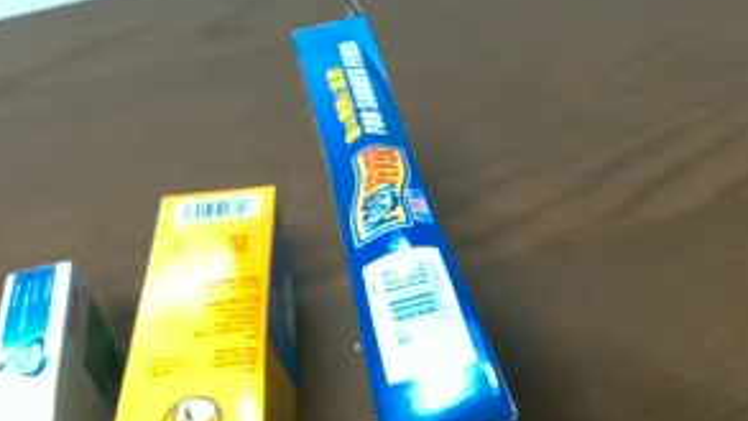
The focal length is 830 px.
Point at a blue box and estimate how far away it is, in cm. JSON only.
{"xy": [448, 414], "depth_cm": 15.6}
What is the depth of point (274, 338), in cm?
25.2
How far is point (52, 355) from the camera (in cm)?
24.9
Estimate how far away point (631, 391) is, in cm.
27.5
